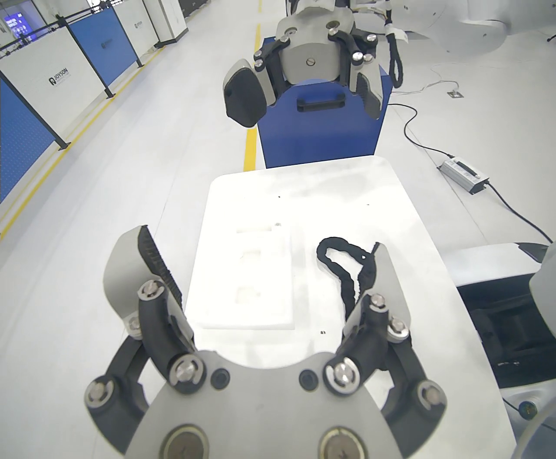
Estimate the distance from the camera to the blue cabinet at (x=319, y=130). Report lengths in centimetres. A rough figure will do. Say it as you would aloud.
Sixty-eight centimetres.
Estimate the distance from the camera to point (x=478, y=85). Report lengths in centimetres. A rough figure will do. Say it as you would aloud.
One hundred ninety-three centimetres.
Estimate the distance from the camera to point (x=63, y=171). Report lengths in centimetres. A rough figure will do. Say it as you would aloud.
Two hundred twenty-two centimetres.
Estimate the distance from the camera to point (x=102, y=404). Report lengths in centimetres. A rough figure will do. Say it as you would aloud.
Six centimetres.
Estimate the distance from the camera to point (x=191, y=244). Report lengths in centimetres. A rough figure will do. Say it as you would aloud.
One hundred thirty-five centimetres.
